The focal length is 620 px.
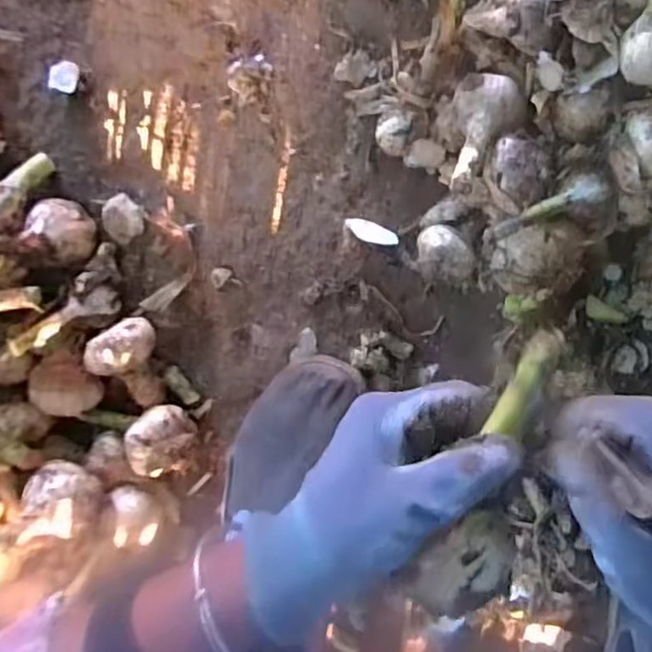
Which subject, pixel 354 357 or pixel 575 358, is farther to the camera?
pixel 354 357

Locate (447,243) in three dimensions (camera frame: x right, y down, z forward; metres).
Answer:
(0.090, -0.061, 0.438)

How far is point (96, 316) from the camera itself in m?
0.563

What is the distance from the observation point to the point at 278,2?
19.66 inches

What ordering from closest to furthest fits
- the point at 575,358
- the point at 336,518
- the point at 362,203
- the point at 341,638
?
the point at 336,518 → the point at 575,358 → the point at 362,203 → the point at 341,638

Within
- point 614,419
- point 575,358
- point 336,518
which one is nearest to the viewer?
point 614,419

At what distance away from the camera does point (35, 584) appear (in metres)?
0.573

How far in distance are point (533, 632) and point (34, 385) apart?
45.1cm

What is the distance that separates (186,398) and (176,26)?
31.4 cm

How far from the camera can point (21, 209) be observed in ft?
1.792

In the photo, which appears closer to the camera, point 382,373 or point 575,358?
point 575,358

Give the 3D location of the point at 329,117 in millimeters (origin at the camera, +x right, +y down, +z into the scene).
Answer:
(5, -172, 498)

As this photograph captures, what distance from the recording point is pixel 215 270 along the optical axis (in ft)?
1.769

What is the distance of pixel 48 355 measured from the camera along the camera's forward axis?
1.825ft

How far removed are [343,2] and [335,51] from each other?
0.041 m

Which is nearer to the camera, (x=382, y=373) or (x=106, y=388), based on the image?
(x=382, y=373)

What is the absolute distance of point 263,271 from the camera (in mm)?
530

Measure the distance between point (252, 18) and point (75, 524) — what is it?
0.421m

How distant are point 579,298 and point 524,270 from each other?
2.89 inches

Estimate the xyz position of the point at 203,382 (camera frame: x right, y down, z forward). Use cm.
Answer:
(-9.8, 4.4, 57.0)

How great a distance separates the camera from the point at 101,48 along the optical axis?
0.544m

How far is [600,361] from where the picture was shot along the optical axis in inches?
17.48

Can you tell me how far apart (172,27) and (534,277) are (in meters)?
0.368
